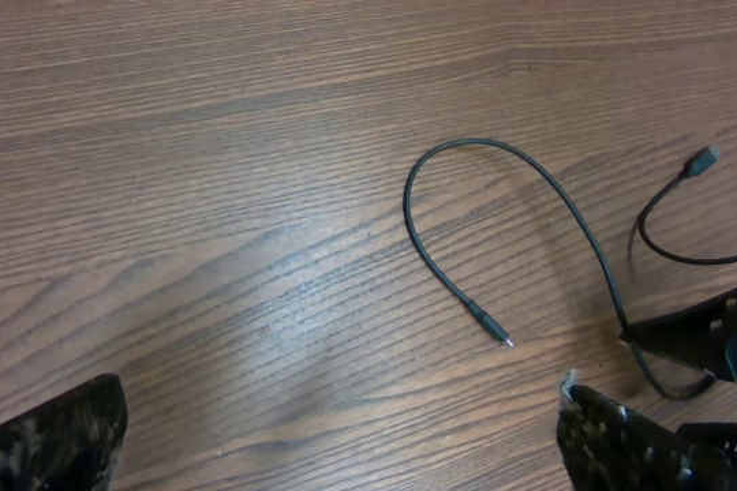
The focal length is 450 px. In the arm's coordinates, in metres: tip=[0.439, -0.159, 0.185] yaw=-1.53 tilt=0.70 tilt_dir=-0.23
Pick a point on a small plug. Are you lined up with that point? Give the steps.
Small plug: at (486, 321)
Where the gripper would land if lowered vertically: (278, 362)
Offset right in the picture ≈ 0.142 m
Offset up in the picture ≈ 0.029 m
Picture right, in the arm's axes = (cos(yaw), sin(yaw)) = (cos(-1.53), sin(-1.53)) = (0.041, -0.999)
Picture up, in the arm's axes = (-sin(yaw), cos(yaw)) = (0.999, 0.041)
Move = offset right * picture right + offset up * picture up = 0.142 * (0.041, -0.999) + 0.029 * (0.999, 0.041) = (0.035, -0.141) m
Target = tip + move = (0.439, -0.159) + (0.035, -0.141) = (0.474, -0.300) m
Length of the move = sqrt(0.035^2 + (-0.141)^2) = 0.145 m
Lined up (within 0.02 m)? 0.145 >= 0.02, so no
